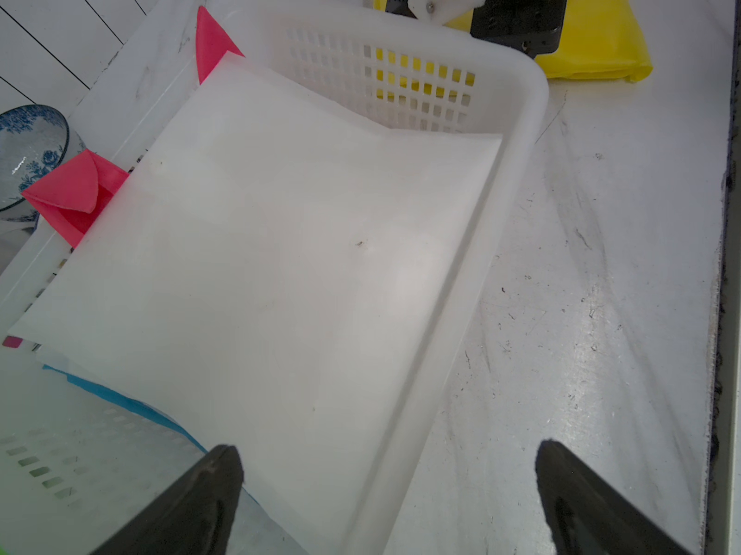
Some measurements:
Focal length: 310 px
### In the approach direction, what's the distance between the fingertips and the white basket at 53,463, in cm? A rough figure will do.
5

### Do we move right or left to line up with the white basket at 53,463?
left

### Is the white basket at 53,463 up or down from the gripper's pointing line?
down

